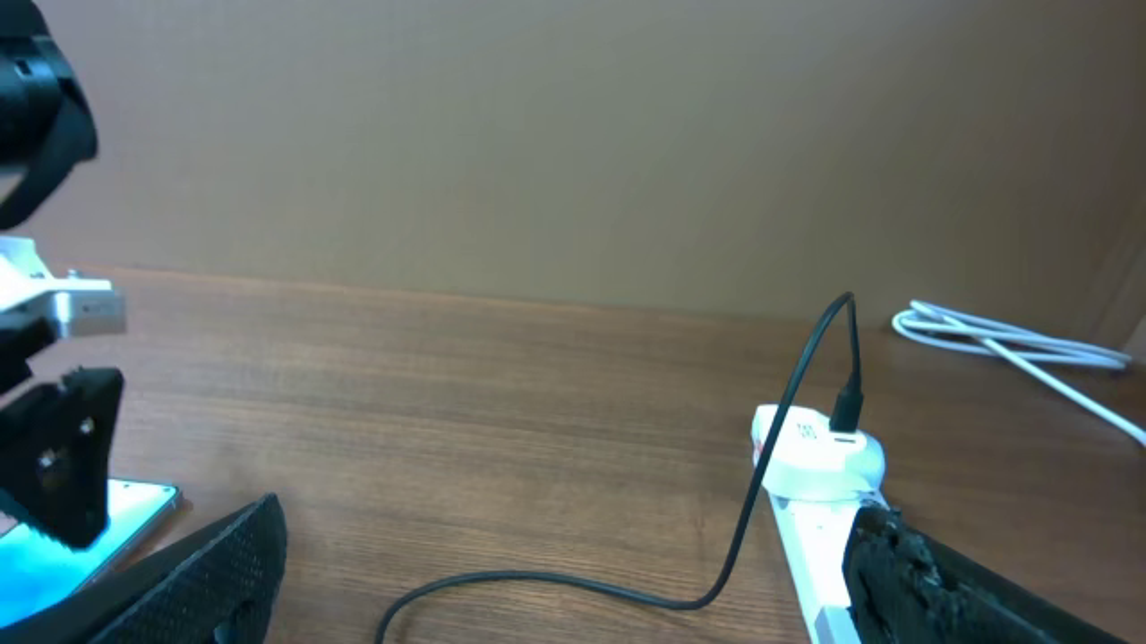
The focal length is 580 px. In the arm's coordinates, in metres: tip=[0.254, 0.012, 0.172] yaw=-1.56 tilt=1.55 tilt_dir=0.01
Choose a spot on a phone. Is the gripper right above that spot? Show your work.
Phone: at (45, 569)
Spot straight below the gripper: below the picture
Gap right in the picture: about -0.251 m
Gap up in the picture: about 0.135 m
Picture right, in the arm's axes = (cos(yaw), sin(yaw)) = (cos(-1.56), sin(-1.56)) = (0.011, -1.000)
Picture up, in the arm's axes = (-sin(yaw), cos(yaw)) = (1.000, 0.011)
Move = gap right * picture right + gap up * picture up = -0.251 * (0.011, -1.000) + 0.135 * (1.000, 0.011) = (0.132, 0.252) m
Target = tip + move = (0.254, 0.012) + (0.132, 0.252) = (0.386, 0.264) m
Distance to move = sqrt(0.132^2 + 0.252^2) = 0.284 m
Lined up (within 0.02 m)? 0.284 >= 0.02, so no
